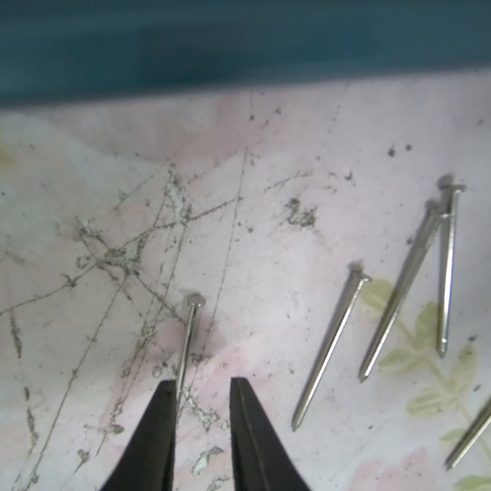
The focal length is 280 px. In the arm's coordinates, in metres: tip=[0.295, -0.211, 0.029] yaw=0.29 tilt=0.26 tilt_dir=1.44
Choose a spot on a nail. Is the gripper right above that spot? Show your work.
Nail: pixel (357, 278)
Spot straight below the gripper: (200, 362)
Error right in the image ≈ 0.062 m
Error up in the image ≈ 0.033 m
Image right, in the arm's axes = (cos(yaw), sin(yaw)) = (cos(0.29), sin(0.29)) = (0.958, 0.286)
Image up, in the arm's axes = (-sin(yaw), cos(yaw)) = (-0.286, 0.958)
Move = error right × image right + error up × image up = 0.062 × (0.958, 0.286) + 0.033 × (-0.286, 0.958) = (0.050, 0.049) m
New position = tip + move = (0.295, -0.211) + (0.050, 0.049) = (0.345, -0.162) m
Distance to move = √(0.050² + 0.049²) = 0.070 m
Lined up (within 0.02 m)? 0.070 ≥ 0.02, so no
